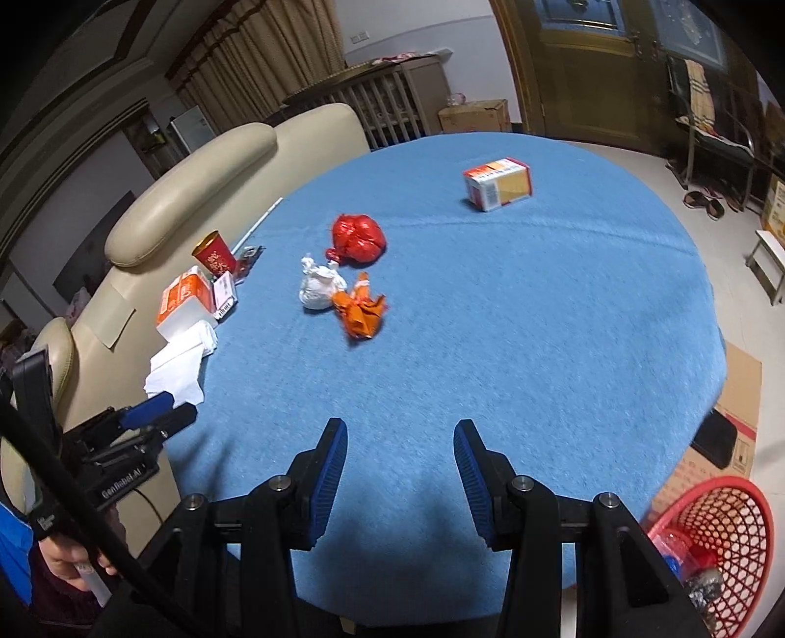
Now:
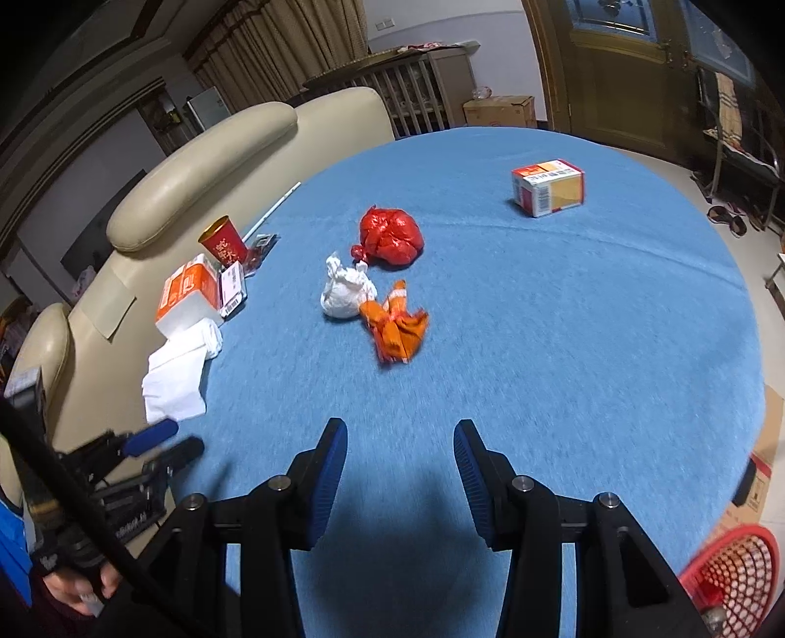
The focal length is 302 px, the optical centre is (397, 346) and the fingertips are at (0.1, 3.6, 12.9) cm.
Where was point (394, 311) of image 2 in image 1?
[359, 298]
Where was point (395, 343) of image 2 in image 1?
[358, 321]
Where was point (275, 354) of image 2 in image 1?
[263, 345]
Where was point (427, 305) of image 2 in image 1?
[388, 292]
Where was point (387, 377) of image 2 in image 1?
[354, 352]
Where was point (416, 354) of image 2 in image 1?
[378, 331]
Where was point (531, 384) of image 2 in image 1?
[474, 347]
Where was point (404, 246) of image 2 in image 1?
[368, 246]
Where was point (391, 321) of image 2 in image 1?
[355, 305]
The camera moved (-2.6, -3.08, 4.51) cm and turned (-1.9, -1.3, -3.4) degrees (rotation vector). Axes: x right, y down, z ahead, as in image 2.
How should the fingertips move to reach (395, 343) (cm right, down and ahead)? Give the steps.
Same point in image 1: (358, 321)
Lens distortion: small
Corrected for the turn = (358, 321) rotated by (1.9, 1.3, 3.4) degrees = (367, 309)
Disparity in y = 309 - 343 = -34 px
Pixels from centre = 309 - 346 = -37 px
Depth = (focal length * move down - pixels from centre * move ahead) / disparity = (302 * (-3.08) - (-37) * 4.51) / (-34) = (-930.16 - (-166.87)) / (-34) = -763.29 / (-34) = 22.4 cm
Right of the camera = (x - centre x) * depth / focal length = (395 - 397) * 22.4 / 302 = -0.1 cm
Down from the camera = (y - centre y) * depth / focal length = (343 - 346) * 22.4 / 302 = -0.2 cm
Offset = (right, down, depth) - fingertips = (-0.1, -0.2, 22.4) - (0.1, 3.6, 12.9) = (-0.2, -3.8, 9.5) cm
Is that point where the fingertips would close? no
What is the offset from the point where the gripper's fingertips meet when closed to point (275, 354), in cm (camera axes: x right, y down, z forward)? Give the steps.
Same point in image 1: (263, 345)
Lens distortion: small
Corrected for the turn = (263, 345) rotated by (1.9, 1.3, 3.4) degrees = (272, 327)
Disparity in y = 327 - 354 = -27 px
Pixels from centre = 327 - 346 = -19 px
Depth = (focal length * move down - pixels from centre * move ahead) / disparity = (302 * (-3.08) - (-19) * 4.51) / (-27) = (-930.16 - (-85.69)) / (-27) = -844.47 / (-27) = 31.3 cm
Right of the camera ≈ -13.4 cm
Down from the camera ≈ 0.9 cm
Offset = (right, down, depth) - fingertips = (-13.4, 0.9, 31.3) - (0.1, 3.6, 12.9) = (-13.5, -2.7, 18.4) cm
Is that point where the fingertips would close? no
